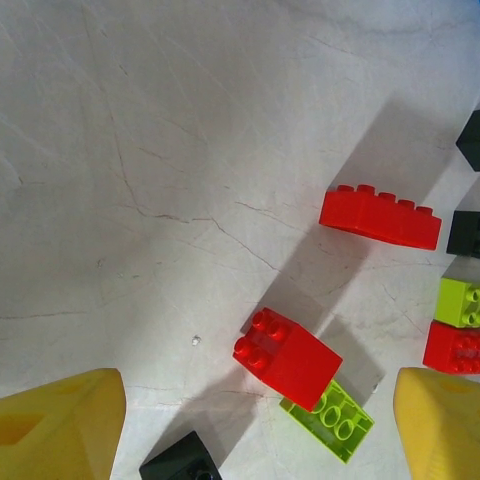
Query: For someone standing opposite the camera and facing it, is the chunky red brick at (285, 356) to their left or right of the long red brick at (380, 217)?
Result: right
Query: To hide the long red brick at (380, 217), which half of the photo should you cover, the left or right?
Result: right
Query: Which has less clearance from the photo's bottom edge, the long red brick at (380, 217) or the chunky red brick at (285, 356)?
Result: the chunky red brick
